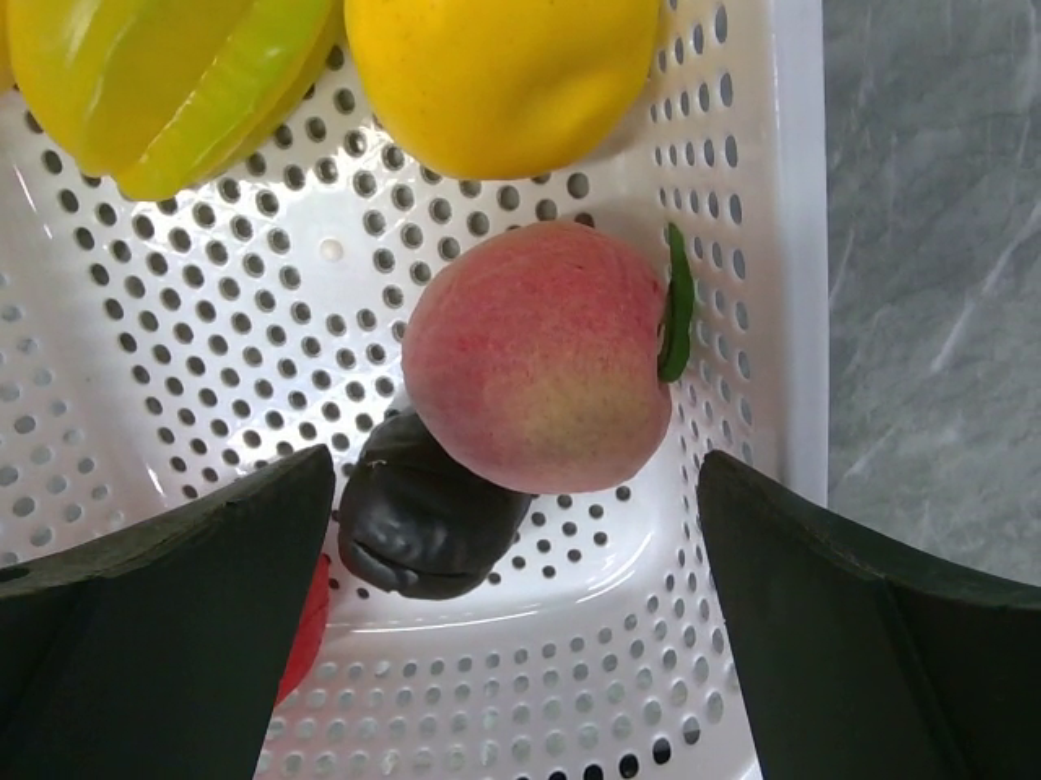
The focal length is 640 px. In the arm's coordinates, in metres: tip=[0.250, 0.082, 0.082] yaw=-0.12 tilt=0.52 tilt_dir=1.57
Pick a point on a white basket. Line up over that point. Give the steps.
White basket: at (197, 337)
Spot straight below the gripper: (513, 454)
Gap right in the picture ≈ -0.115 m
Gap up in the picture ≈ 0.010 m
Picture right, in the arm's axes = (cos(yaw), sin(yaw)) = (cos(-0.12), sin(-0.12)) = (0.993, -0.120)
Picture up, in the arm's axes = (-sin(yaw), cos(yaw)) = (0.120, 0.993)
Move = gap right × picture right + gap up × picture up = -0.115 × (0.993, -0.120) + 0.010 × (0.120, 0.993) = (-0.113, 0.024) m
Goal = tip + move = (0.250, 0.082) + (-0.113, 0.024) = (0.137, 0.106) m
Distance to move = √((-0.113)² + 0.024²) = 0.116 m
Lined up before the move (within 0.02 m)? 0.116 ≥ 0.02, so no
